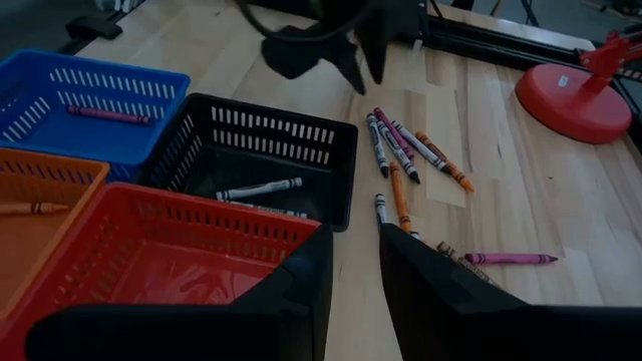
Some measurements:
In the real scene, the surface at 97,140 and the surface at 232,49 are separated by 8.2 inches, point to point.
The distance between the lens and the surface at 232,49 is 17.1 inches.
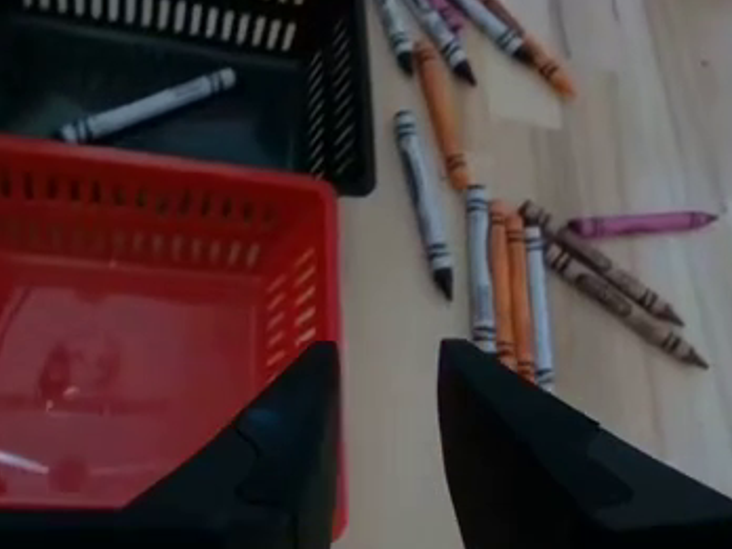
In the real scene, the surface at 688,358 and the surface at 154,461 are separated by 9.2 inches, point to point.
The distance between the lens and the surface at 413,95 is 13.0 inches.
